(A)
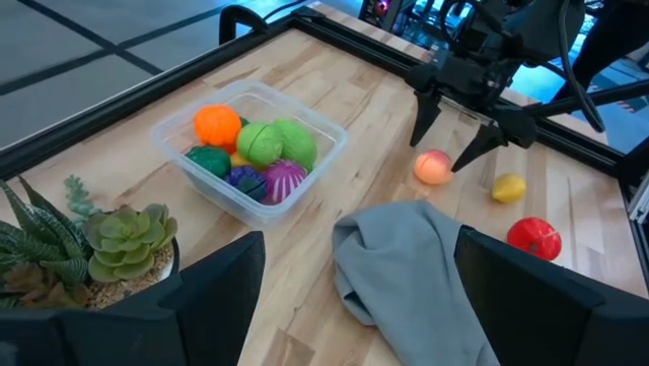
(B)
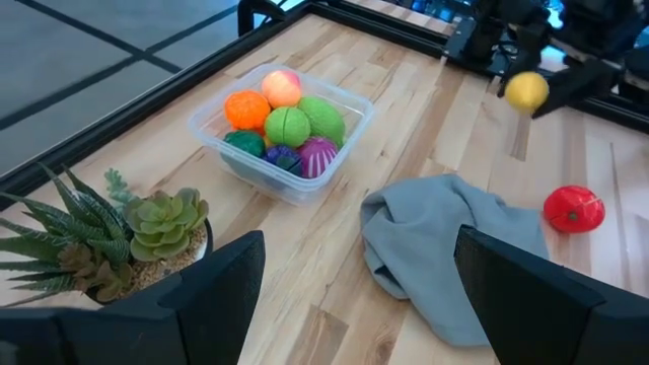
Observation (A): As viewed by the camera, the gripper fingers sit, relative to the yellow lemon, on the left.
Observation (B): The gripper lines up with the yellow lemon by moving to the right.
